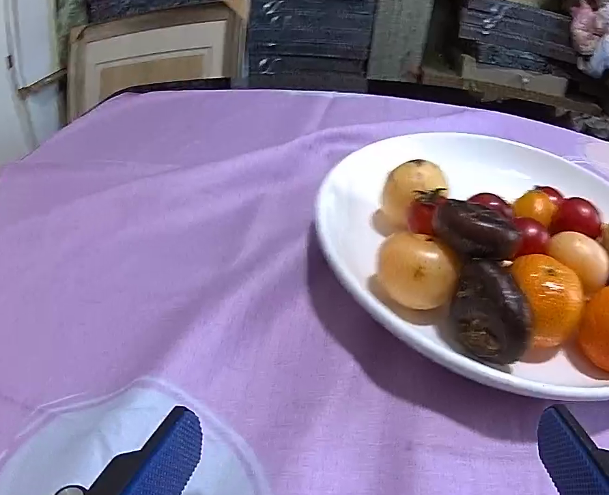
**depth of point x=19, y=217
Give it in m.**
0.311 m

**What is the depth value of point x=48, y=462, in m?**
0.146 m

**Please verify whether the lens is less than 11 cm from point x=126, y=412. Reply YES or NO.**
NO

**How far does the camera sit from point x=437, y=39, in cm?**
123.6 cm

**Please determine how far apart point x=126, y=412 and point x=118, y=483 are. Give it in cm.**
10.4 cm

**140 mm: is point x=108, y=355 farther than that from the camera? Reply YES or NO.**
YES

